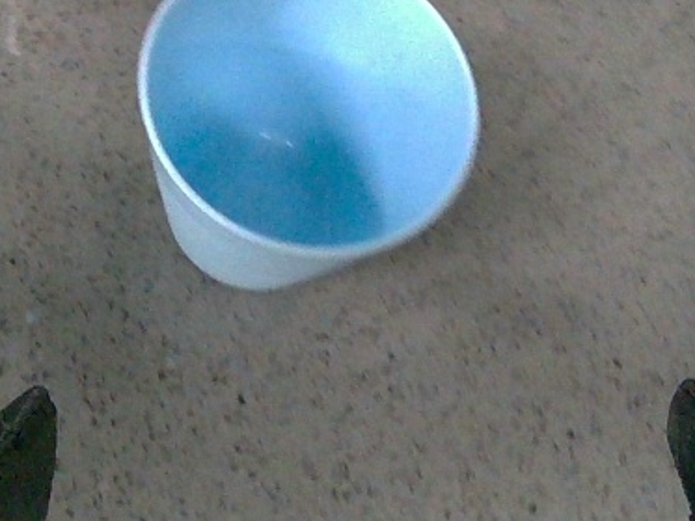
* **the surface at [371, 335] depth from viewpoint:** 23.8 cm
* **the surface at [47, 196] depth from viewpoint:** 21.9 cm
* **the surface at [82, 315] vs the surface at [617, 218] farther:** the surface at [617, 218]
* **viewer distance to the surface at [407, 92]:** 18.8 cm
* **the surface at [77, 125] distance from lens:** 22.8 cm
